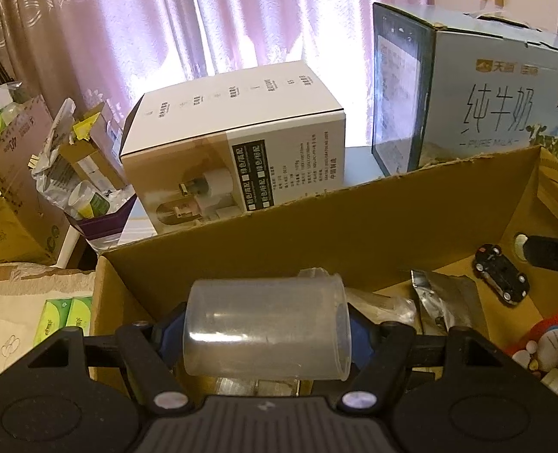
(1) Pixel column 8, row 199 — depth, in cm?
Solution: 59.8 cm
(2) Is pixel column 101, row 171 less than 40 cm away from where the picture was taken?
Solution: No
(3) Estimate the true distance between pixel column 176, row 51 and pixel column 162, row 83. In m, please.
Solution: 0.150 m
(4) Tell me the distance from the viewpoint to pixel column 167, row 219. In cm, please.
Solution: 27.1 cm
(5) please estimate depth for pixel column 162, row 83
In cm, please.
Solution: 111.9 cm
